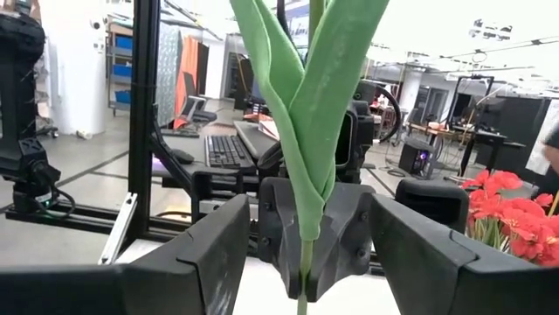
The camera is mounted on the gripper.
Which way should you move, and how far in each direction, so you point directly at the green stem at x=307, y=244? Give it in cm.
Answer: Shift it 0.1 centimeters to the left and 1.8 centimeters down.
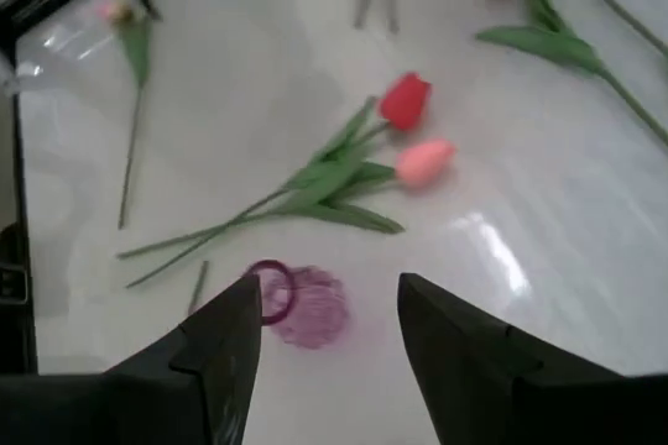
Which way should you move, and how far in each direction, so you point directly at the leaf at x=565, y=50? Give it in cm.
Answer: Shift it 19.9 centimeters to the right and 7.5 centimeters up.
